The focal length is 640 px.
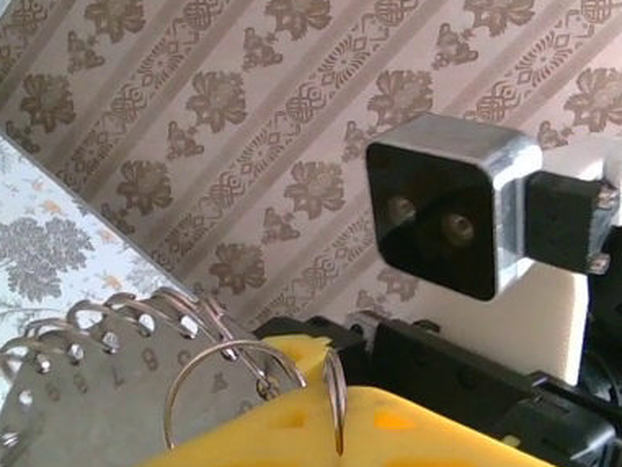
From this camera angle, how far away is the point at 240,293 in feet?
2.490

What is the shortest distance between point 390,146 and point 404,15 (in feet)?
1.594

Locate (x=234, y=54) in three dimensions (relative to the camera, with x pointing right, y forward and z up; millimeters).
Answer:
(-79, 648, 185)

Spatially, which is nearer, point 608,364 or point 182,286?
point 608,364

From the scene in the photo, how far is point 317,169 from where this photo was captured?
683 millimetres

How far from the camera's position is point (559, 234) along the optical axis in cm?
15.6

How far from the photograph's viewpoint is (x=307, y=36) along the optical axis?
62.8 cm

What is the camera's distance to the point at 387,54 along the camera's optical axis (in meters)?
0.623

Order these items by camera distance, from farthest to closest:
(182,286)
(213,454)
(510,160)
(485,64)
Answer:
(182,286), (485,64), (510,160), (213,454)

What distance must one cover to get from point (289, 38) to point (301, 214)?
0.628 feet

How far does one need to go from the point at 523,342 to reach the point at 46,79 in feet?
2.129

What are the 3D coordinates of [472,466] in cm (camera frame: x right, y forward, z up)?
(1.8, 7.1, -2.5)

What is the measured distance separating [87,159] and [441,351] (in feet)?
2.059

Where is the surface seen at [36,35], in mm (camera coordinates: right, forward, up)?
(-295, 674, 213)

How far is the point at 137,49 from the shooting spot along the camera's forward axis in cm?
66.2

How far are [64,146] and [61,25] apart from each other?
13.5cm

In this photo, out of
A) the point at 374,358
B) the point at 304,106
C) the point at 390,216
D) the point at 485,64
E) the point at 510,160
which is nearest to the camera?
the point at 510,160

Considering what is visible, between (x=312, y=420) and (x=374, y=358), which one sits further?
(x=374, y=358)

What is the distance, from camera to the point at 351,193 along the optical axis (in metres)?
0.688

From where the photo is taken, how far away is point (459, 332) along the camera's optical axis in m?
0.198

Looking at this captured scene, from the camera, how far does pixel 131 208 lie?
73.7 cm

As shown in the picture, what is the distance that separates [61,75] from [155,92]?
109 millimetres

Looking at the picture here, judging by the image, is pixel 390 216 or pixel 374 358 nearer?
pixel 390 216
